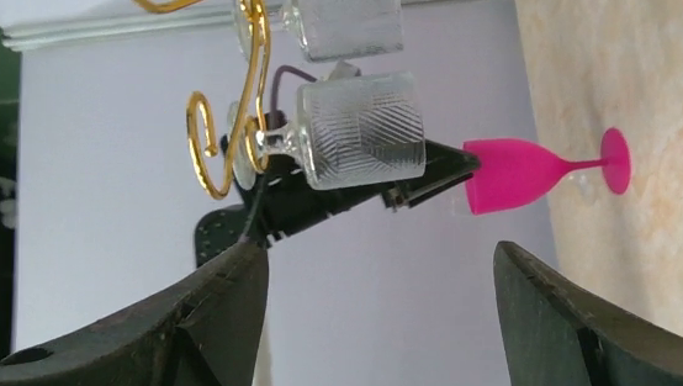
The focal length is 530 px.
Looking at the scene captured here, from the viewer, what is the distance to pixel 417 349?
2.917 ft

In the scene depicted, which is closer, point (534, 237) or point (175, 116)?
point (534, 237)

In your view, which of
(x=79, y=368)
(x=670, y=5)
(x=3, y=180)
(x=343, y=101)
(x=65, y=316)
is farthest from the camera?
(x=3, y=180)

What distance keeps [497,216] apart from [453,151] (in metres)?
0.432

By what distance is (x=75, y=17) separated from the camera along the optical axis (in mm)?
1001

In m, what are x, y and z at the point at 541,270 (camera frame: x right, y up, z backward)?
(0.043, -0.017, -0.112)

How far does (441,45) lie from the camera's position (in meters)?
0.967

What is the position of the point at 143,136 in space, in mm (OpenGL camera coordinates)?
(-355, 104, -999)

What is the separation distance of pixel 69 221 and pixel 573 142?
2.805 feet

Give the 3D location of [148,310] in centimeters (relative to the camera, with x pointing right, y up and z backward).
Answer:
(-3.3, -2.0, -9.7)

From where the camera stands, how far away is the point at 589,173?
646 millimetres

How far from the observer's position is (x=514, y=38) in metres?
0.955

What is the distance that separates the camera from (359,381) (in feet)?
2.925

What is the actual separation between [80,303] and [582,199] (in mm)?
837

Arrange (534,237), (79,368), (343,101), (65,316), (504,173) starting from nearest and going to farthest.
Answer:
1. (79,368)
2. (343,101)
3. (504,173)
4. (534,237)
5. (65,316)

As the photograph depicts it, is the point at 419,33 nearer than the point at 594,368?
No

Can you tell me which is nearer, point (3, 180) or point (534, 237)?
point (534, 237)

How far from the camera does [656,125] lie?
0.469 m

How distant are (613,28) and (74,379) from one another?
1.975 feet

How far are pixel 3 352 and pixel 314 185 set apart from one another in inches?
104.61

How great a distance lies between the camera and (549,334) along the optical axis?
9.6 centimetres

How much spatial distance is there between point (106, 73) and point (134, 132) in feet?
0.428

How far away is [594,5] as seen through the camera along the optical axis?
575 mm
